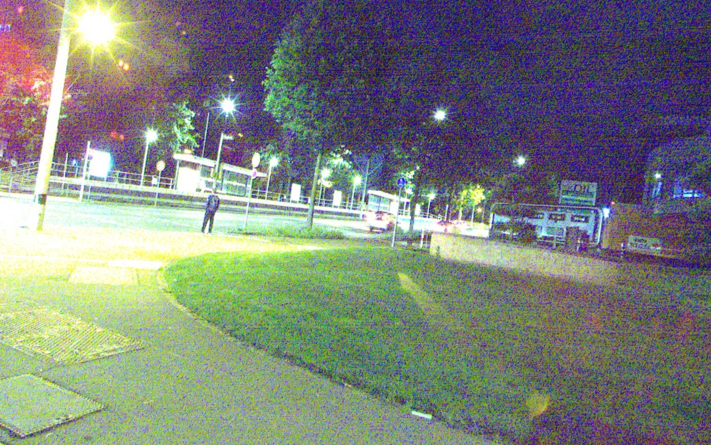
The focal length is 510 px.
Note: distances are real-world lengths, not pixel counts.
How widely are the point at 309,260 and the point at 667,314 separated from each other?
200 inches

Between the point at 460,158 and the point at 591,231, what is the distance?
9.57 metres

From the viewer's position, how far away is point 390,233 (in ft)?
121

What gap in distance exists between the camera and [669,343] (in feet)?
18.5

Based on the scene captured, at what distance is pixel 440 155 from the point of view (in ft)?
121

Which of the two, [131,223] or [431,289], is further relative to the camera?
[131,223]

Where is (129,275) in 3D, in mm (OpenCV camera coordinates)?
(-3605, 808, 7857)

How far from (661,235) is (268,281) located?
61.4 m

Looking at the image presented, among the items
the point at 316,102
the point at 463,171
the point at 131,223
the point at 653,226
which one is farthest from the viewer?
the point at 653,226

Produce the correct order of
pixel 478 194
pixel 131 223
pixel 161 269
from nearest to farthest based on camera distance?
pixel 161 269 < pixel 131 223 < pixel 478 194

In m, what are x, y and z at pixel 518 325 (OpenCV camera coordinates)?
(1.72, 1.06, 5.77)

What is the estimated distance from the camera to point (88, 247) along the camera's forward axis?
1043cm

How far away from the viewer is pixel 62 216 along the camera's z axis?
18.7 meters

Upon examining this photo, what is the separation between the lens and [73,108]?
148ft

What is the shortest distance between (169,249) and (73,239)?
244 centimetres

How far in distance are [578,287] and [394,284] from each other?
236 centimetres

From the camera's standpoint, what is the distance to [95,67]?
65.7 m

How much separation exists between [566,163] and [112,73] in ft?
224

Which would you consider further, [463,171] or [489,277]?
[463,171]

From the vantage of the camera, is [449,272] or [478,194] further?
[478,194]

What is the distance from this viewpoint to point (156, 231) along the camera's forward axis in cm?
1763

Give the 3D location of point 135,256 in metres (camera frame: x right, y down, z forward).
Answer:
(-4.43, 0.65, 9.94)

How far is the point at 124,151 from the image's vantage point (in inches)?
2423
